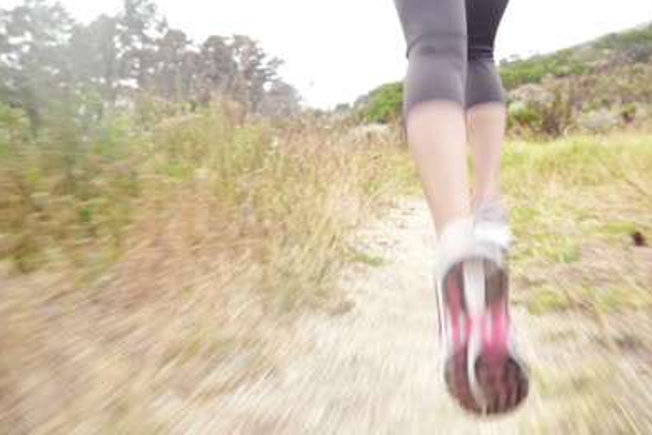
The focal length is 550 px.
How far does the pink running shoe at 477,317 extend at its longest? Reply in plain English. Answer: Judging from the image, the pink running shoe at 477,317 is about 27.9 centimeters long.
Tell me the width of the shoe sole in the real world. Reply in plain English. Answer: From the image, the width of the shoe sole is estimated at 8.7 centimeters.
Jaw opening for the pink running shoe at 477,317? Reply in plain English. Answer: Edge to edge, the pink running shoe at 477,317 spans 9.7 centimeters.
